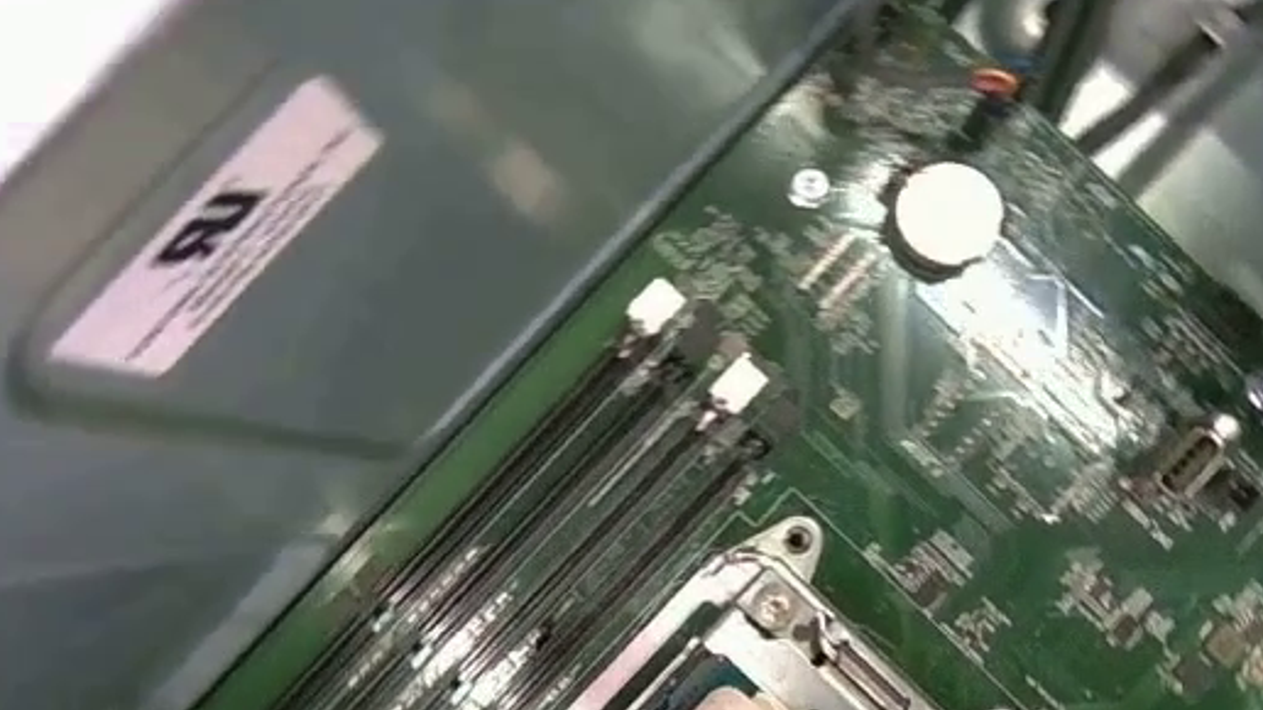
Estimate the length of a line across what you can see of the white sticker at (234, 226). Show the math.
True size ≈ 3.0 cm
Opposite edges: (102, 366), (350, 106)
Size in pixels = sqrt((350 - 102)^2 + (366 - 106)^2) = 359 px
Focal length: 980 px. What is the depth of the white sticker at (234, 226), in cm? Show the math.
Distance from the camera = focal length * true size / size in pixels = 980 * 3.0 / 359 = 8.2 cm
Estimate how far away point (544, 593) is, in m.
0.190
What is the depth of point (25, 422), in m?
0.078
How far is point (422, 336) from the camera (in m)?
0.140
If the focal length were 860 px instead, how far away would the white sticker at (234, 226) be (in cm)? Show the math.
Distance from the camera = focal length * true size / size in pixels = 860 * 3.0 / 359 = 7.2 cm
